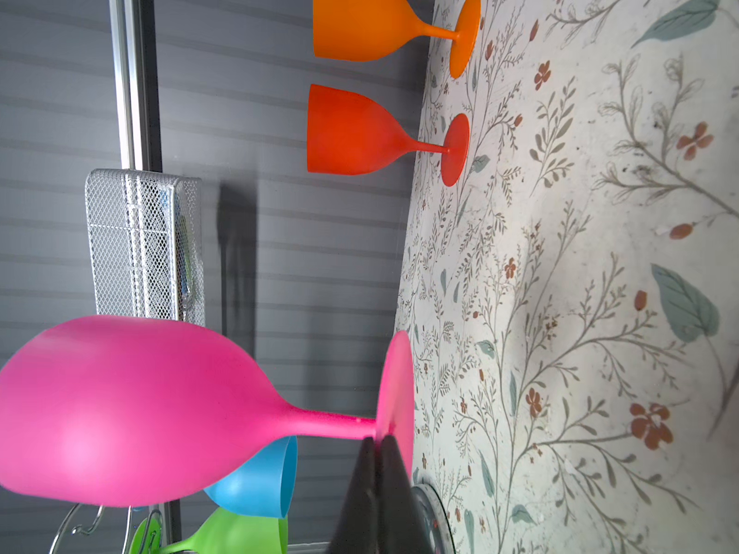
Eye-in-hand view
What distance separates the spot at (x=381, y=334) from the camera (cm)? Digits only. 66.0
When you look at this photo, can you tell me which of the two, the spot at (x=45, y=348) or the spot at (x=571, y=55), is positioned farther away from the camera that took it? spot at (x=571, y=55)
Give me the range from the camera to the spot at (x=106, y=488). Measure in cm. Digits only. 12.4
How far is the spot at (x=436, y=441) from me, looking through this camera (cm)? Digits only. 36.1
